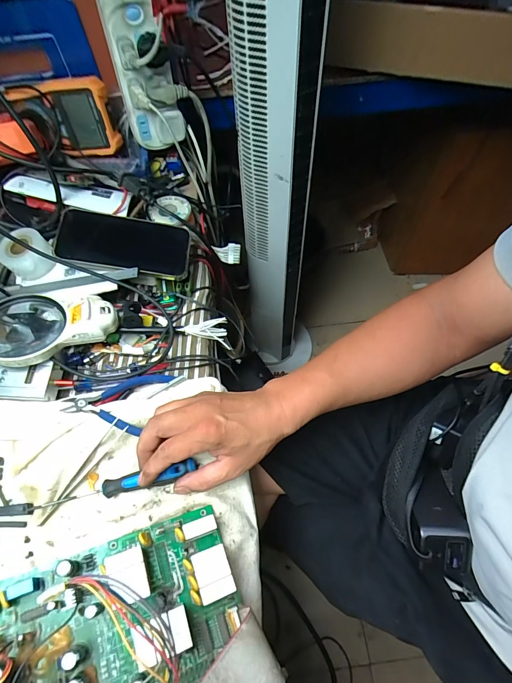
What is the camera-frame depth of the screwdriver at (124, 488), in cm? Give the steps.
Edges: (30, 510), (199, 466)
Physical size across the view ≈ 17.6 cm
Size in pixels = √((199 − 30)² + (510 − 466)²) = 175 px
Focal length ≈ 330 px
Depth = focal length × physical size / size in pixels = 330 × 17.6 / 175 = 33.2 cm
